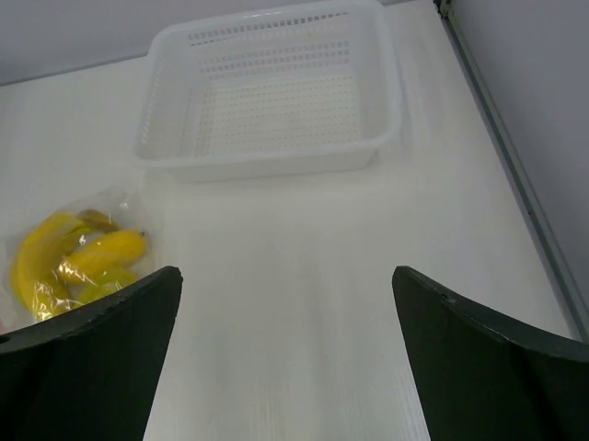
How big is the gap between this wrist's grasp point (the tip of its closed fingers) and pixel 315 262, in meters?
0.32

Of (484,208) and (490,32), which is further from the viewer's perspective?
(490,32)

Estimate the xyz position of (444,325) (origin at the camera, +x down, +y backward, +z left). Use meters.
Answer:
(0.029, -0.101, -0.042)

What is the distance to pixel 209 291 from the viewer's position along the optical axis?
1.534 feet

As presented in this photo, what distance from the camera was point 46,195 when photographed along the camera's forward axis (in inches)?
23.00

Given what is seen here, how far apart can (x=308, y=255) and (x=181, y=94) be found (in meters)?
0.34

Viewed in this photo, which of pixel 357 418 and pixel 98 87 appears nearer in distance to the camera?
pixel 357 418

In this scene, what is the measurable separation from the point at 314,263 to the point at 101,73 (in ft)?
1.89

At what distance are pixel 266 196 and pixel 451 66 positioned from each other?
14.09 inches

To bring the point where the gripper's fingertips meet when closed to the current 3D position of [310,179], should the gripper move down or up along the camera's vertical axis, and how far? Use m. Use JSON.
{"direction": "up", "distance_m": 0.083}

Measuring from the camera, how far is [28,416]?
6.4 cm

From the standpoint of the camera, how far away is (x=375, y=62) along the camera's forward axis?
0.50 m

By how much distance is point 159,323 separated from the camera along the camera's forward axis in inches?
4.96

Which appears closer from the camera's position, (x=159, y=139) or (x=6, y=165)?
(x=159, y=139)

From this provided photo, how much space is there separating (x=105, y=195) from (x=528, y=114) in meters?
0.61

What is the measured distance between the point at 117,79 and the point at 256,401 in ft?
2.04

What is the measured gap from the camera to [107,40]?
0.68 meters

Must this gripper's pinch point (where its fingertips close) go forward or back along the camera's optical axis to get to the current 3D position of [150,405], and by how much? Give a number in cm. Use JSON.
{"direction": "back", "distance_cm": 2.9}

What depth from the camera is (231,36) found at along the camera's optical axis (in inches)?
21.90

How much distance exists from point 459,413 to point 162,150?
50.3cm

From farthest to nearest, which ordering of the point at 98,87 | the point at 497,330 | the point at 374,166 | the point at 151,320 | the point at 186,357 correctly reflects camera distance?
the point at 98,87 > the point at 374,166 > the point at 186,357 > the point at 151,320 > the point at 497,330

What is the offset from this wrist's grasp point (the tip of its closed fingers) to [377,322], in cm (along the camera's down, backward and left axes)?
(9.5, -27.1, -10.1)

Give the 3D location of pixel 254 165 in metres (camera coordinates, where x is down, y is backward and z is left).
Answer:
(-0.076, -0.474, 0.052)

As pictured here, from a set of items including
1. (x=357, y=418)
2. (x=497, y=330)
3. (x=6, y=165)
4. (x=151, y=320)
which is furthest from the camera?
(x=6, y=165)

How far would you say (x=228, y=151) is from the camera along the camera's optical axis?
1.824 ft

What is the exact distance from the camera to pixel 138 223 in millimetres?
531

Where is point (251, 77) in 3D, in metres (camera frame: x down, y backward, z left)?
(-0.247, -0.606, 0.072)
